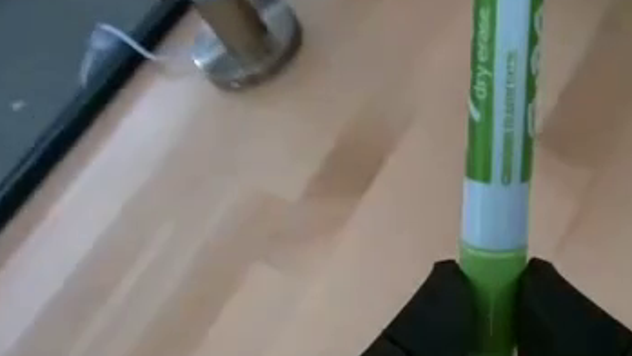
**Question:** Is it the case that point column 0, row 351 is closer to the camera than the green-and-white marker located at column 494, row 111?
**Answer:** No

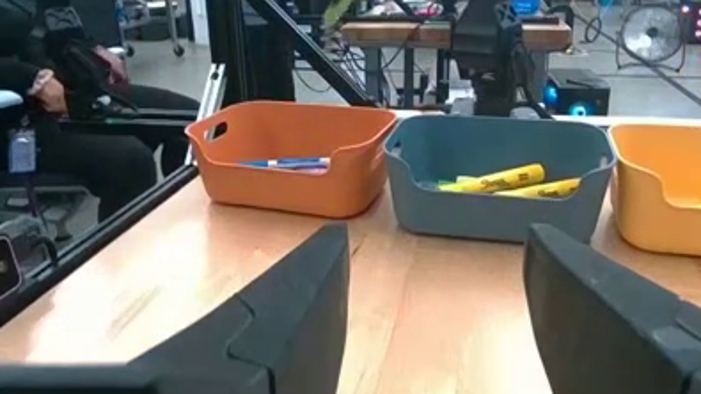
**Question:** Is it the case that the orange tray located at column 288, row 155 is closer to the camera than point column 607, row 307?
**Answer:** No

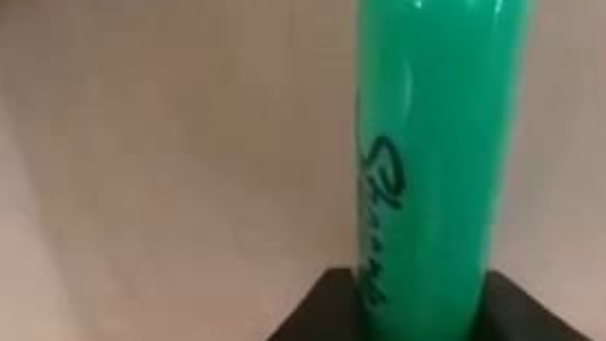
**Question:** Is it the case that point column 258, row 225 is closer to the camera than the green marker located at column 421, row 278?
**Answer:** No

